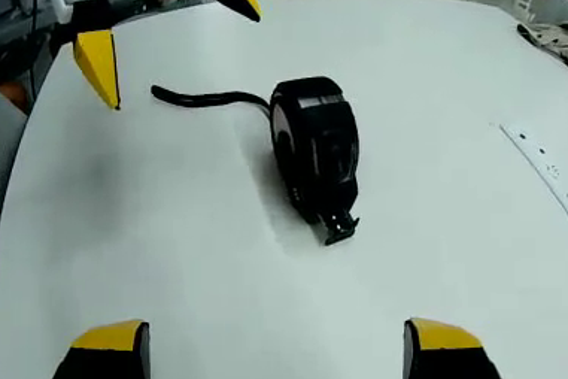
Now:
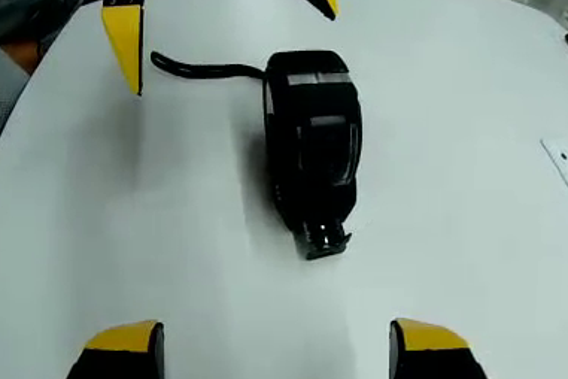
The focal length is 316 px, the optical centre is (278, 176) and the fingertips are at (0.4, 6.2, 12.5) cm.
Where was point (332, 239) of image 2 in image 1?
[343, 226]
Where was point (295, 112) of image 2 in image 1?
[309, 129]
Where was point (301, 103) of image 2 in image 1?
[313, 122]
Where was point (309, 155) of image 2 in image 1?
[322, 162]
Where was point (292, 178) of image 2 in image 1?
[309, 180]
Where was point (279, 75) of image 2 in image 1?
[290, 100]
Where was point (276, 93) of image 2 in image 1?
[290, 115]
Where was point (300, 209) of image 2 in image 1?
[314, 205]
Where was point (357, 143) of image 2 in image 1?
[356, 147]
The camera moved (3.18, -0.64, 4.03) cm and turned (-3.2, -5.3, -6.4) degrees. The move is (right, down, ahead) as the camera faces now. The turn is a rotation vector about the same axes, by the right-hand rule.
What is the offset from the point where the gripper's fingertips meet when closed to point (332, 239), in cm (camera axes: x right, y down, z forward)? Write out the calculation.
Match in image 1: (343, 226)
Lens distortion: small
With the camera's turn undone = (343, 226) rotated by (3.2, 5.3, 6.4) degrees = (368, 218)
Shift in x = 368 − 332 = 36 px
Pixels from centre = 368 − 278 = 90 px
Depth = (focal length × move right − pixels from centre × move ahead) ÷ shift = (316 × 3.18 − 90 × 4.03) ÷ 36 = (1004.88 − 362.7) ÷ 36 = 642.18 ÷ 36 = 17.8 cm
Right of the camera = (x − centre x) × depth ÷ focal length = (332 − 278) × 17.8 ÷ 316 = 3.0 cm
Down from the camera = (y − centre y) × depth ÷ focal length = (239 − 176) × 17.8 ÷ 316 = 3.5 cm
From the fingertips = (right, down, depth) − fingertips = (3.0, 3.5, 17.8) − (0.4, 6.2, 12.5) = (2.6, -2.7, 5.3) cm
Between the fingers? no
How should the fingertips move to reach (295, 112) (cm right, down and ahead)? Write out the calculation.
Match in image 1: (309, 129)
Lens distortion: small
With the camera's turn undone = (309, 129) rotated by (3.2, 5.3, 6.4) degrees = (345, 116)
Shift in x = 345 − 295 = 50 px
Pixels from centre = 345 − 278 = 67 px
Depth = (focal length × move right − pixels from centre × move ahead) ÷ shift = (316 × 3.18 − 67 × 4.03) ÷ 50 = (1004.88 − 270.01) ÷ 50 = 734.87 ÷ 50 = 14.7 cm
Right of the camera = (x − centre x) × depth ÷ focal length = (295 − 278) × 14.7 ÷ 316 = 0.8 cm
Down from the camera = (y − centre y) × depth ÷ focal length = (112 − 176) × 14.7 ÷ 316 = -3.0 cm
From the fingertips = (right, down, depth) − fingertips = (0.8, -3.0, 14.7) − (0.4, 6.2, 12.5) = (0.4, -9.2, 2.2) cm
Between the fingers? no
